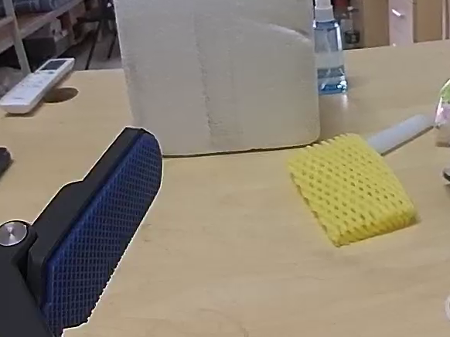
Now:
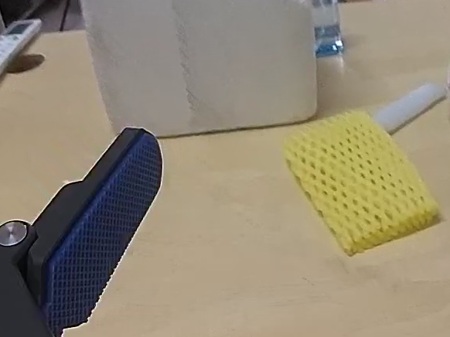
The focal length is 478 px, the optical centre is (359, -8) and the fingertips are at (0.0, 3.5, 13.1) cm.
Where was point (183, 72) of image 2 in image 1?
[203, 99]
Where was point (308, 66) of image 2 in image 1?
[311, 97]
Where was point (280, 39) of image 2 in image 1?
[286, 74]
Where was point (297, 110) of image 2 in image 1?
[302, 136]
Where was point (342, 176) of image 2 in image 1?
[335, 185]
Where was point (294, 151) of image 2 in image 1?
[296, 166]
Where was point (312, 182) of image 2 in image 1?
[310, 189]
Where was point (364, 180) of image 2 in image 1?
[354, 187]
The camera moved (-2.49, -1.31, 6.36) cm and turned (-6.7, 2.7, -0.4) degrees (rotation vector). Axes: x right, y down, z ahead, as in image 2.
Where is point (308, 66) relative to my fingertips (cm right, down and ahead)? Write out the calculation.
Match in image 1: (311, 97)
Lens distortion: small
With the camera's turn undone = (311, 97) rotated by (6.7, -2.7, 0.4) degrees = (289, 40)
Disparity in y = 40 - 66 = -26 px
Pixels from centre = 40 - (-8) = 48 px
Depth = (focal length * move down - pixels from centre * move ahead) / disparity = (478 * (-1.31) - 48 * 6.36) / (-26) = (-626.18 - 305.28) / (-26) = -931.46 / (-26) = 35.8 cm
Right of the camera = (x - centre x) * depth / focal length = (308 - 359) * 35.8 / 478 = -3.8 cm
Down from the camera = (y - centre y) * depth / focal length = (66 - (-8)) * 35.8 / 478 = 5.5 cm
From the fingertips = (right, down, depth) - fingertips = (-3.8, 5.5, 35.8) - (0.0, 3.5, 13.1) = (-3.8, 2.0, 22.7) cm
Between the fingers? no
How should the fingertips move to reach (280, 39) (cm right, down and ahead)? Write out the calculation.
Match in image 1: (286, 74)
Lens distortion: too large to triangulate
Depth by eye ~ 35.1 cm
Right of the camera = (x - centre x) * depth / focal length = (280 - 359) * 35.1 / 478 = -5.8 cm
Down from the camera = (y - centre y) * depth / focal length = (39 - (-8)) * 35.1 / 478 = 3.5 cm
From the fingertips = (right, down, depth) - fingertips = (-5.8, 3.5, 35.1) - (0.0, 3.5, 13.1) = (-5.8, 0.0, 22.0) cm
Between the fingers? no
